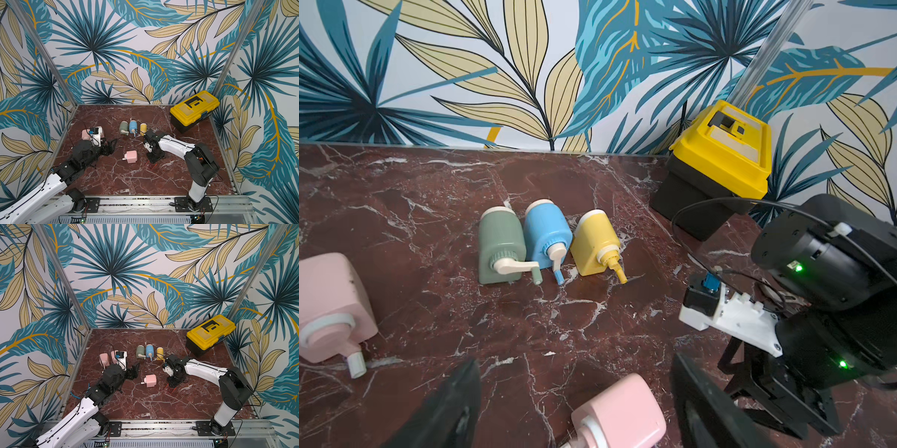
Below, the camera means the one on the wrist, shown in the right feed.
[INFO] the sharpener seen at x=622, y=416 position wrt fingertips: 4.1cm right, 16.1cm down and 6.7cm forward
